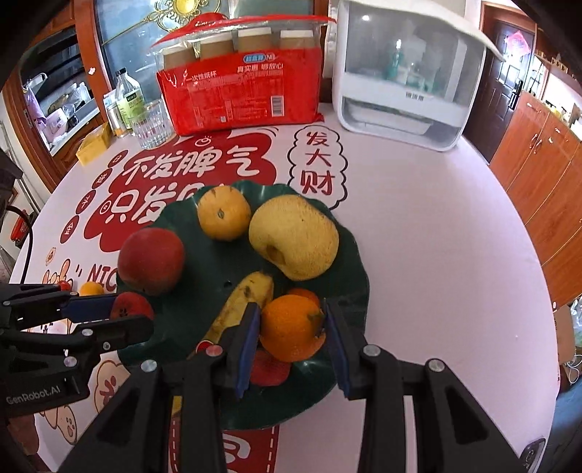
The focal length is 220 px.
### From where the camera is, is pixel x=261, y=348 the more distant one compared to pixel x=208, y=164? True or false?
False

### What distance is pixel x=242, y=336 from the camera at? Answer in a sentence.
The depth of pixel x=242, y=336 is 8.9 centimeters.

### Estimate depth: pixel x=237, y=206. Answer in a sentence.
The camera's distance to pixel x=237, y=206 comes out to 19.0 centimeters.

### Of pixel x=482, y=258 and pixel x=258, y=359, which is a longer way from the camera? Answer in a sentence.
Of the two, pixel x=482, y=258 and pixel x=258, y=359, the farther is pixel x=482, y=258.

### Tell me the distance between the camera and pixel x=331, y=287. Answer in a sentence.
The range from the camera to pixel x=331, y=287 is 17.4 centimeters.

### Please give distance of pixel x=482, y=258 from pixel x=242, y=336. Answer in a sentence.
Measured point to point, pixel x=482, y=258 and pixel x=242, y=336 are 29.5 centimeters apart.

